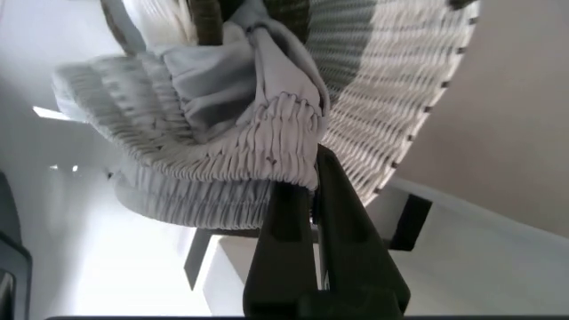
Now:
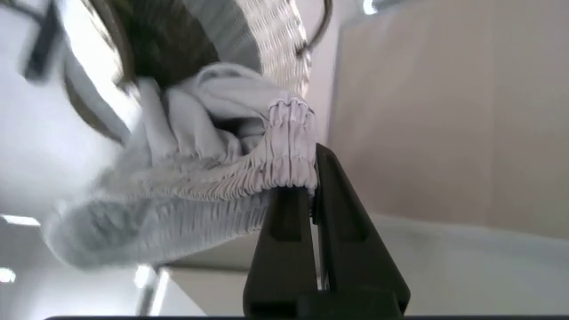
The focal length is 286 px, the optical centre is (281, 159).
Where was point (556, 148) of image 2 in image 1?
out of view
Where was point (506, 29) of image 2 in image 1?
out of view
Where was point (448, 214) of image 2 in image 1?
[546, 219]
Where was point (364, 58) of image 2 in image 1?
out of view
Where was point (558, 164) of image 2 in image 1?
out of view
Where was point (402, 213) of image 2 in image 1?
[482, 202]
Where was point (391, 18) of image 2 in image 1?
out of view
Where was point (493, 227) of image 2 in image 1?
out of view
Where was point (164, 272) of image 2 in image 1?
[212, 234]
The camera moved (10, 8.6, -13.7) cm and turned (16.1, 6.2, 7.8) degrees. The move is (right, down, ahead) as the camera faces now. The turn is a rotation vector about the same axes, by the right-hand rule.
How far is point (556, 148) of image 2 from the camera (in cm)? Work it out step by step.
Same point in image 1: out of view, so can't triangulate
Depth: about 65.9 cm
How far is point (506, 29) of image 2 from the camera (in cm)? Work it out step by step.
Same point in image 1: out of view, so can't triangulate
Depth: about 78.8 cm
